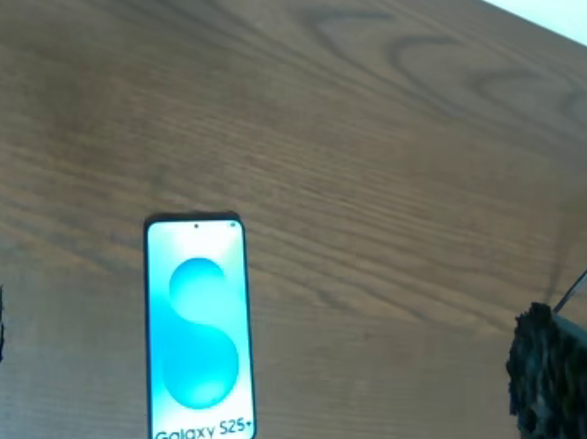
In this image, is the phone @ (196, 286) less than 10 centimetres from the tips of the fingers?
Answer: No.
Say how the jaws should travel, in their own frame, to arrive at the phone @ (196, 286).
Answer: Left 4.1 centimetres / down 18.3 centimetres / forward 22.8 centimetres.
